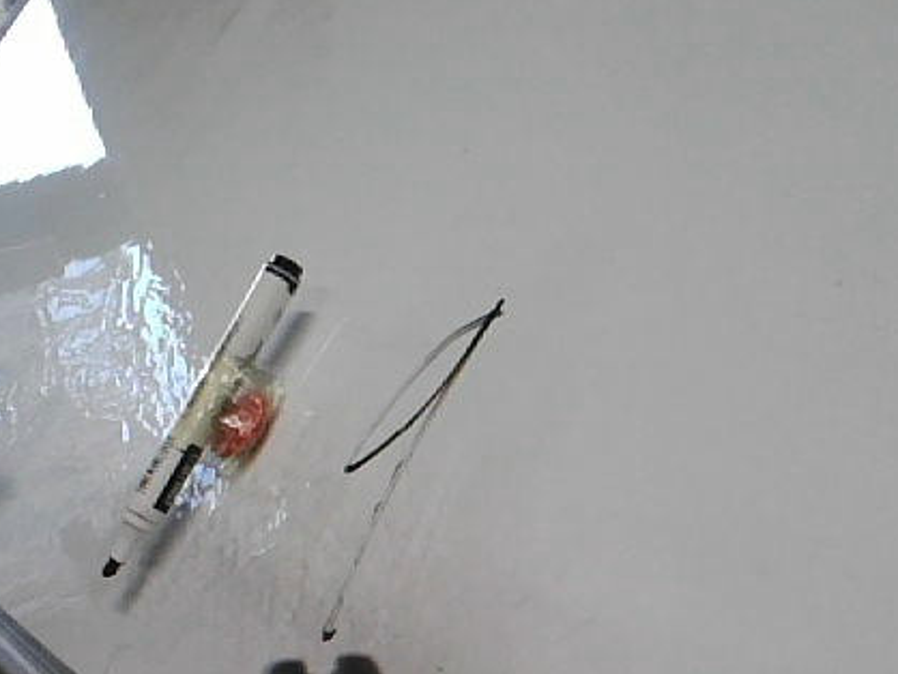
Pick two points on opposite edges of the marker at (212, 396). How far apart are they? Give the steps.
Actual size ≈ 14.7 cm
Edges: (110, 577), (290, 260)
Apparent size = √((290 - 110)² + (577 - 260)²) = 365 px
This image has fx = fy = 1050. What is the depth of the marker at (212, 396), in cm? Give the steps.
Distance = focal length · actual size / apparent size = 1050 · 14.7 / 365 = 42.3 cm
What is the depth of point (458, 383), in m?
0.344
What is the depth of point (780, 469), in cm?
25.5
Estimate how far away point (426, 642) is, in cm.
30.3
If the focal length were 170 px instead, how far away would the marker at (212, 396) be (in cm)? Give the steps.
Distance = focal length · actual size / apparent size = 170 · 14.7 / 365 = 6.8 cm
